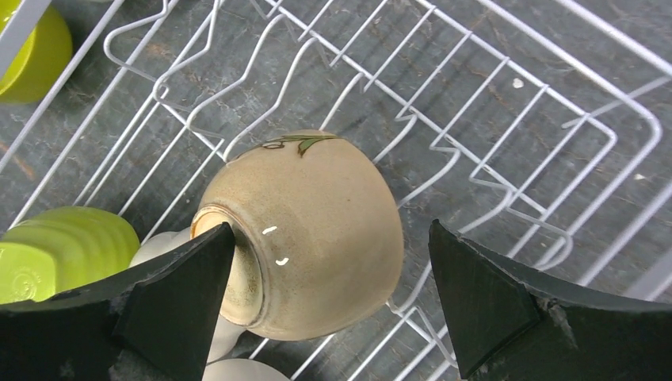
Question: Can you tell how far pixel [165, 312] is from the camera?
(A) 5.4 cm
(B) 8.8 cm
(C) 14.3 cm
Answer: (B) 8.8 cm

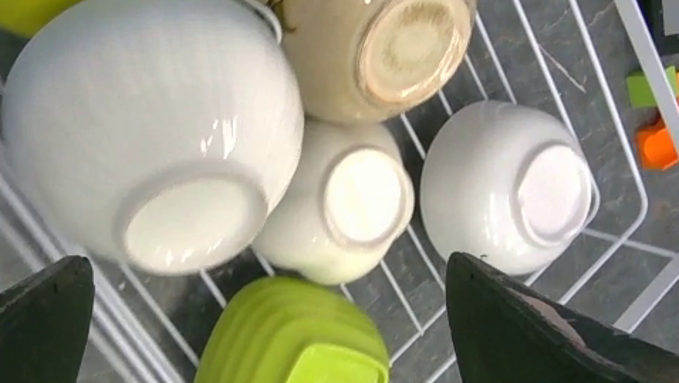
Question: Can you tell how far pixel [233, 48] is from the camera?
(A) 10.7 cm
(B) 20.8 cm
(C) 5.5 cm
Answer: (B) 20.8 cm

